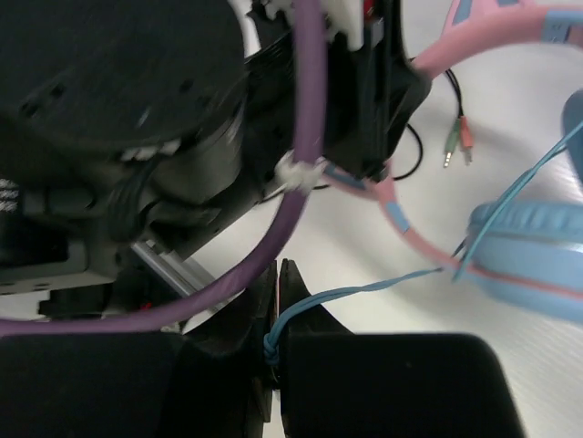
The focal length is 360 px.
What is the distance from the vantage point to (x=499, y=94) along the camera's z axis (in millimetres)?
332

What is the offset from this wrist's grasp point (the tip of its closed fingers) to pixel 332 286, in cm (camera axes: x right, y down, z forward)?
(4.7, 4.7, 22.7)

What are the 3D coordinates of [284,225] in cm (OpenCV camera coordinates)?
(-0.2, 0.1, 9.8)

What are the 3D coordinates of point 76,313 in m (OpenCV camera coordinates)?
(-0.225, 0.095, 0.369)

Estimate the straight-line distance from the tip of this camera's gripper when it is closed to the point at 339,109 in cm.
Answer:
8.2

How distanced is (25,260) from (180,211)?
67 millimetres

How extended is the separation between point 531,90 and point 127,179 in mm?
362

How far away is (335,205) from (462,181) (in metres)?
0.13

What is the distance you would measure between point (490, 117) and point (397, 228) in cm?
17.6

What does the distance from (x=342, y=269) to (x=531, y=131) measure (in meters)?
0.21

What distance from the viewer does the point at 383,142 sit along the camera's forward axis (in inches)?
7.87

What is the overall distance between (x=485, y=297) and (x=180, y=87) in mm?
318

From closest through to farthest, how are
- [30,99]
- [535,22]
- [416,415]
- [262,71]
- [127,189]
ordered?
[416,415]
[30,99]
[127,189]
[262,71]
[535,22]

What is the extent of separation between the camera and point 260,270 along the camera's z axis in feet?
0.35

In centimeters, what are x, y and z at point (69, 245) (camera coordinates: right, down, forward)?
(-8.6, 0.9, 13.7)

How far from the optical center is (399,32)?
6.42 inches

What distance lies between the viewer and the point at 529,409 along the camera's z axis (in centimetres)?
28.7

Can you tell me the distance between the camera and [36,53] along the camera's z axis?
2.94 inches

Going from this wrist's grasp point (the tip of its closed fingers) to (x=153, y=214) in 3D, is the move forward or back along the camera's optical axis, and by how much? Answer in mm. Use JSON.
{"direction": "back", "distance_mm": 38}

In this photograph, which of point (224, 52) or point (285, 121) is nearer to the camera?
point (224, 52)

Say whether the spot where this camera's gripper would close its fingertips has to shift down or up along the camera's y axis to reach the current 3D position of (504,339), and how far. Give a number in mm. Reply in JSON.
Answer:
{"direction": "down", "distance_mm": 80}

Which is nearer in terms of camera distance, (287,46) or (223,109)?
(223,109)

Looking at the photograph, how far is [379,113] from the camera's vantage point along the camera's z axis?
18.3 centimetres

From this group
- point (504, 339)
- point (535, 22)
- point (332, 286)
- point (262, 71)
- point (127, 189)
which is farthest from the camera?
point (332, 286)

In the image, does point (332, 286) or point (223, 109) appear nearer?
point (223, 109)

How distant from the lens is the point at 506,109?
12.89 inches

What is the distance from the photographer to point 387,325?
1.134ft
